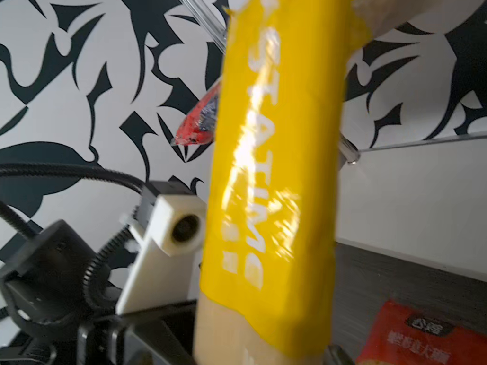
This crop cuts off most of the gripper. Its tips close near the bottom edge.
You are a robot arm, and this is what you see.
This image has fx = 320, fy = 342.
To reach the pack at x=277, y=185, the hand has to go right.
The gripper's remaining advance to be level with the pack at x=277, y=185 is 1.7 inches.
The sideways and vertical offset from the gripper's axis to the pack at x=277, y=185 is 0.5 inches to the right and 1.3 inches up.
